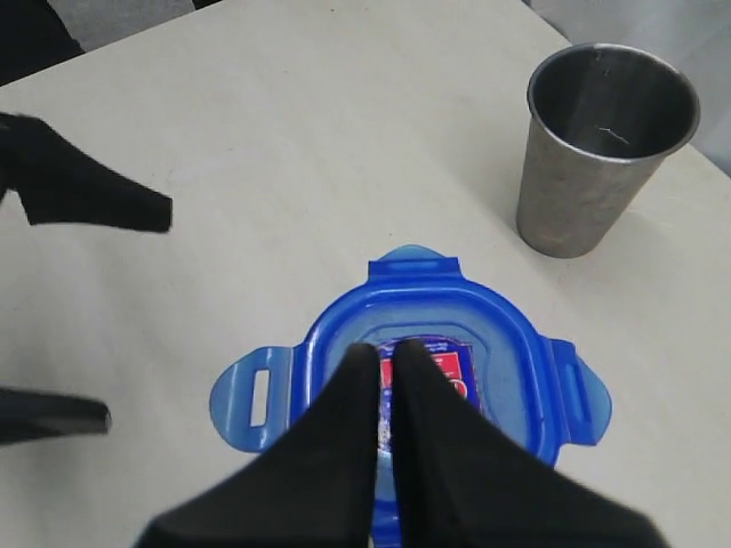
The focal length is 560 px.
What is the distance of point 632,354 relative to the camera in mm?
373

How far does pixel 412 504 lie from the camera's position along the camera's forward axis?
0.080 meters

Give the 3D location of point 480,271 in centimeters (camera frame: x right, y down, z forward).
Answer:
(8.5, 1.4, 41.1)

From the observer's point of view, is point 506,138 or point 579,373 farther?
point 506,138

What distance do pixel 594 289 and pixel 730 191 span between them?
149 mm

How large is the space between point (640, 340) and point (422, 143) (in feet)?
0.745

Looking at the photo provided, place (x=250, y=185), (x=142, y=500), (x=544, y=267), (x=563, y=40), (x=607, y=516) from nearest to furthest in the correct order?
(x=607, y=516) < (x=142, y=500) < (x=544, y=267) < (x=250, y=185) < (x=563, y=40)

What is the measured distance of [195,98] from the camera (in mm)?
522

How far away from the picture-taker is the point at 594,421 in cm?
18.2

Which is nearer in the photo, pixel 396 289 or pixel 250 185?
pixel 396 289

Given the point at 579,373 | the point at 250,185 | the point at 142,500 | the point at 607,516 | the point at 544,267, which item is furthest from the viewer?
the point at 250,185

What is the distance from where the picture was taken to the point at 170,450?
353 mm

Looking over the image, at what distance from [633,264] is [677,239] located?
4.3cm

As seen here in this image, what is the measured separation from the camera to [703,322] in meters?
0.384

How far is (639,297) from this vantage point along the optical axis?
395mm

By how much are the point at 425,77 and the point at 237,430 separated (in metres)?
0.418

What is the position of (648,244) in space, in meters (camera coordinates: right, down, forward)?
(0.209, -0.005, 0.418)

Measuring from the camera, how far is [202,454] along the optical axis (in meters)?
0.350

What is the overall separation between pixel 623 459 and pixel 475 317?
0.211 meters

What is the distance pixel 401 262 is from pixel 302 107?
0.334 metres

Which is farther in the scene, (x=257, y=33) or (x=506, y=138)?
(x=257, y=33)

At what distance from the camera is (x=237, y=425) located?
0.182 meters

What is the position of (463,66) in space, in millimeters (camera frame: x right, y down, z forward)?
(93, -173, 529)
